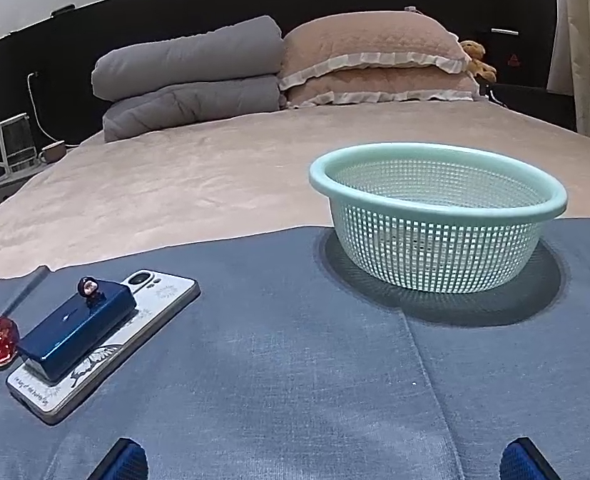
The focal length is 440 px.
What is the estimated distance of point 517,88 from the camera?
158.9 cm

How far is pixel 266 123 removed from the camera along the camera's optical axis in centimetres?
113.2

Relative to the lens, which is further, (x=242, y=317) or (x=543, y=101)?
(x=543, y=101)

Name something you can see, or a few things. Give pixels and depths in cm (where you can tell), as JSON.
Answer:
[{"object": "blue cloth", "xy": [295, 426], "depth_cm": 21.6}, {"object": "kettle", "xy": [7, 143], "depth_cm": 146.8}, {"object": "mint-green mesh basket", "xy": [437, 218]}, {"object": "white phone", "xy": [105, 343], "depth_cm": 29.3}]

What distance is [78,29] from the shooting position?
1588 millimetres

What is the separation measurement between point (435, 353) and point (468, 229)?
81 millimetres

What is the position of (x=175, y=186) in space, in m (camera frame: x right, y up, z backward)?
(-0.182, 0.085, -0.660)

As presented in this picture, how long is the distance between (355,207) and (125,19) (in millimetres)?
1769

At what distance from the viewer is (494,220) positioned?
0.830 ft

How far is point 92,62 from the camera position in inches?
64.74

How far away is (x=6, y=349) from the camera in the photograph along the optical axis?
0.296 m

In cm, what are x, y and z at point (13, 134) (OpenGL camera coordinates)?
(-112.0, 47.0, -148.1)

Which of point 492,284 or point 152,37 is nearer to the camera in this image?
point 492,284

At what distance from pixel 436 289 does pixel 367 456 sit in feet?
0.494

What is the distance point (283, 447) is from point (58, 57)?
6.490 ft

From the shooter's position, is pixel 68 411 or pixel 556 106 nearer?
pixel 68 411

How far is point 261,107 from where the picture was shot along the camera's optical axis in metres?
1.389

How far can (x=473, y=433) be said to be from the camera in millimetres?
195
